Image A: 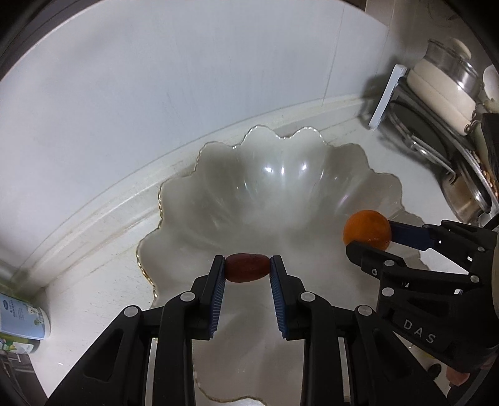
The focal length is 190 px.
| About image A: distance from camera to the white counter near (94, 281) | 18.3 cm |
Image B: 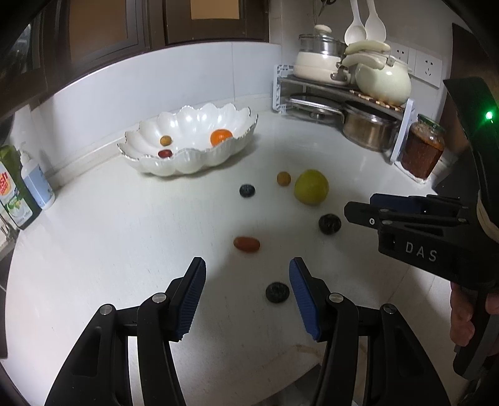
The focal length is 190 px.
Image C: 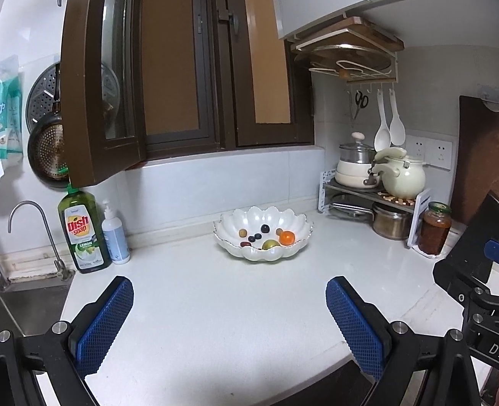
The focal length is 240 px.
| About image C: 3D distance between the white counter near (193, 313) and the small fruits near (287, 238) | 34.1 cm |
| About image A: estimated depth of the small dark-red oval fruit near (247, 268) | 11.2 cm |
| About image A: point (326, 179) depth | 22.1 cm |
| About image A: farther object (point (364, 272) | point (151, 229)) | point (151, 229) |
